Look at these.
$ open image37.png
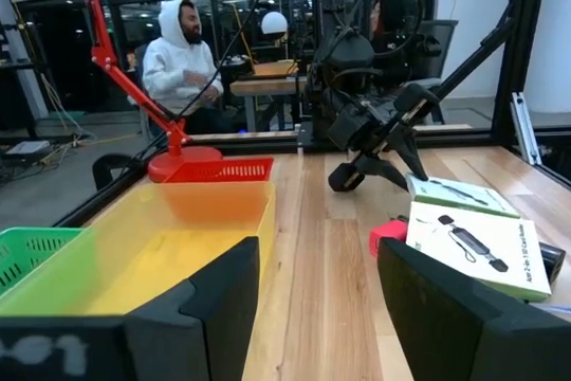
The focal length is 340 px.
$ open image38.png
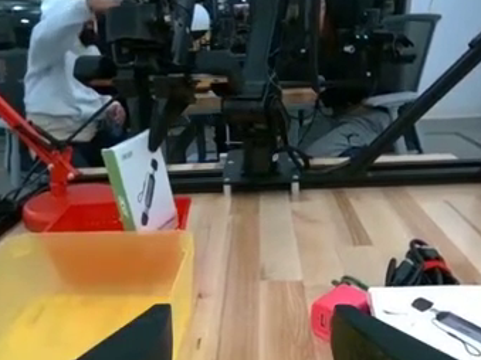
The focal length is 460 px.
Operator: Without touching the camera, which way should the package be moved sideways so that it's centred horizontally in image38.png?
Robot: Right
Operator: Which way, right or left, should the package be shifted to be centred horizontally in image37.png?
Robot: Left
